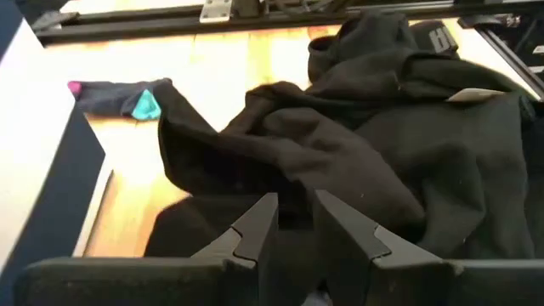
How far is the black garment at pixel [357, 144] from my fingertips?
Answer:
7.4 cm
